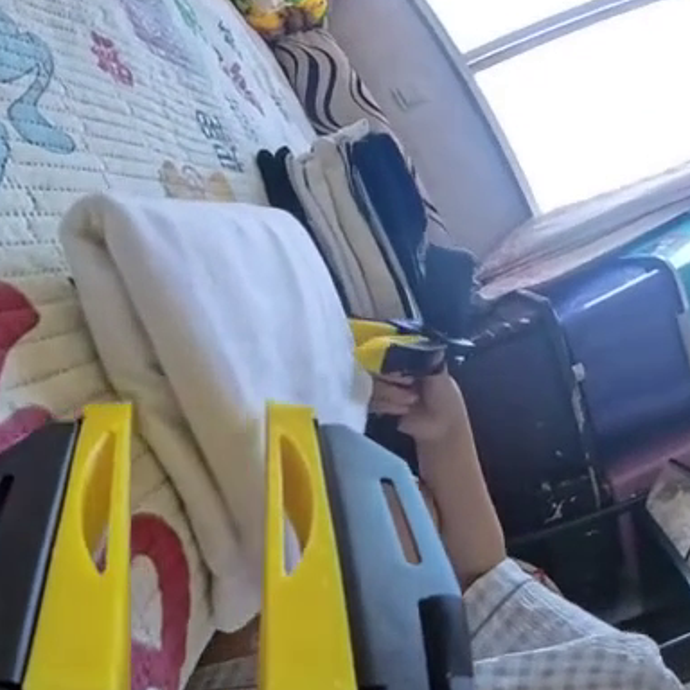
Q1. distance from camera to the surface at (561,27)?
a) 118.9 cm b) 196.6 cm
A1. b

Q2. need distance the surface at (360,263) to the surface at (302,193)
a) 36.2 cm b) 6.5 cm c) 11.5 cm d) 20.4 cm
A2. c

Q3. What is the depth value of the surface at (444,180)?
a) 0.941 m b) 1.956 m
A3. b

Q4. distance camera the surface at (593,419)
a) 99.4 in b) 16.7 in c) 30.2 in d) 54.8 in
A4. d

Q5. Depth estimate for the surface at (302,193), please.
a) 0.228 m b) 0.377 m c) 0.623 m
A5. c

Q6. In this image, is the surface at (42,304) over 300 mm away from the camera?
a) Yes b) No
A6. b

